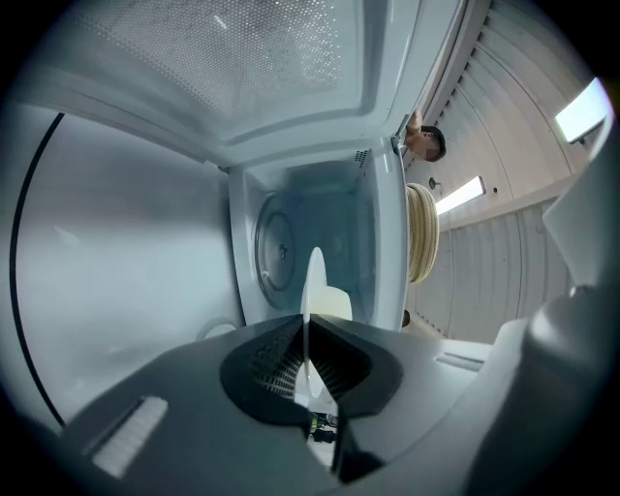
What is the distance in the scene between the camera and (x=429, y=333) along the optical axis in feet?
7.380

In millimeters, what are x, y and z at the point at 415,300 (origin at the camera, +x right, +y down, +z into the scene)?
(2584, 1311, 2924)

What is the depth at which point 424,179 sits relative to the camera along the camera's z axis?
240.3cm

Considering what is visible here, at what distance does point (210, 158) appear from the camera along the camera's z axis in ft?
0.491

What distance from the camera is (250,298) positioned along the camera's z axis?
0.696 ft

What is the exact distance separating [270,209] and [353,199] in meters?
0.225

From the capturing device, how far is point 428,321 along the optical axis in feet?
7.758

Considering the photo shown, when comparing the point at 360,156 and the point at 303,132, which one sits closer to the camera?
the point at 303,132

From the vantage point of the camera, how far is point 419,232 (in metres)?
0.216

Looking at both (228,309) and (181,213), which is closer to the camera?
(181,213)

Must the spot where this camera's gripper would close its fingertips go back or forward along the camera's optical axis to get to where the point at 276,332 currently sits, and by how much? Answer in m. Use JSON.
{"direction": "back", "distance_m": 0.033}

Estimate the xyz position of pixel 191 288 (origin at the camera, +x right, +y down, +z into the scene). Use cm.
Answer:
(-14.2, 5.1, 14.8)

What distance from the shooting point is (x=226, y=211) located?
21.1 cm

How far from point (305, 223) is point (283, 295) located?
201mm

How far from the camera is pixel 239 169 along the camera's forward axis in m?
0.186

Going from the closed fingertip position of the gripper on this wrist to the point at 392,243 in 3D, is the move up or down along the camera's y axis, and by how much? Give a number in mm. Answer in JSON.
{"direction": "up", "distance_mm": 56}

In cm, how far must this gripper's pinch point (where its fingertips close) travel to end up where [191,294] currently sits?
15.4

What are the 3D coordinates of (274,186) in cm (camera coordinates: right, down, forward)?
(-5.9, -10.9, 25.0)

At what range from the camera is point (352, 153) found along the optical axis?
15.7cm

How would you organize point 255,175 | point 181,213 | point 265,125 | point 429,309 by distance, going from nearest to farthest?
point 265,125 → point 181,213 → point 255,175 → point 429,309

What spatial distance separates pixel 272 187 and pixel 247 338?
0.782ft

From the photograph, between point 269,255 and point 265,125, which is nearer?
point 265,125

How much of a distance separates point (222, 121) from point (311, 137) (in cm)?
9.0

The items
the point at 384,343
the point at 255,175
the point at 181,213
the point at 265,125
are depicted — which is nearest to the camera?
the point at 384,343

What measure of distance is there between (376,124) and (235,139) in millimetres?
145

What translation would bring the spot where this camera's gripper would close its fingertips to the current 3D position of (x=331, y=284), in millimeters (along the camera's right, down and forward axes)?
(63, 58, 305)

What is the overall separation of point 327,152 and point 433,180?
256.4 cm
